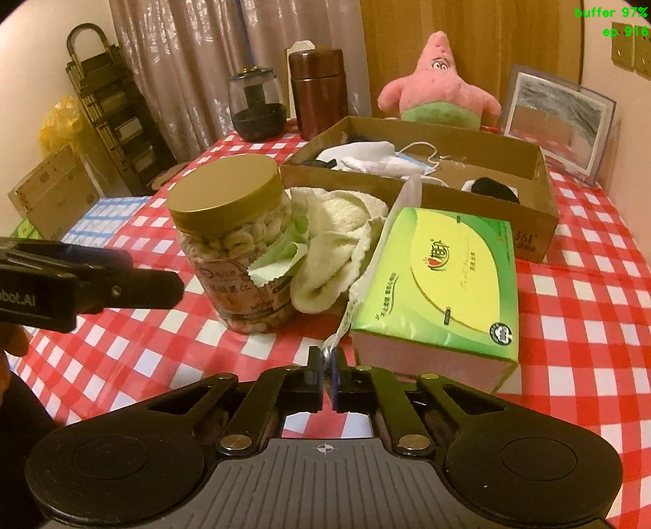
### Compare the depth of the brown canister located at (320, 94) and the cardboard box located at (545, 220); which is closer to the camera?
cardboard box

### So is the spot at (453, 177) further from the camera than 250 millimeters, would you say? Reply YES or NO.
YES

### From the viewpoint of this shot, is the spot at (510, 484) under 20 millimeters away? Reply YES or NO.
NO

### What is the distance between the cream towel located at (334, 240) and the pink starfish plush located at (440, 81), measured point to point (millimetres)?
401

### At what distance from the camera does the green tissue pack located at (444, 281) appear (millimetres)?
176

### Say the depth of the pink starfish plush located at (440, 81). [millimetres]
427

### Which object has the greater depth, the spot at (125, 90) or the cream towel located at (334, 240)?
spot at (125, 90)

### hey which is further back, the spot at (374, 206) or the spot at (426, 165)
spot at (426, 165)

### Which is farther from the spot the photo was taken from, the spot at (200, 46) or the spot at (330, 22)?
spot at (200, 46)

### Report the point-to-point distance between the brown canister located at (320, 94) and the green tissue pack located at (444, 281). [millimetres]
499

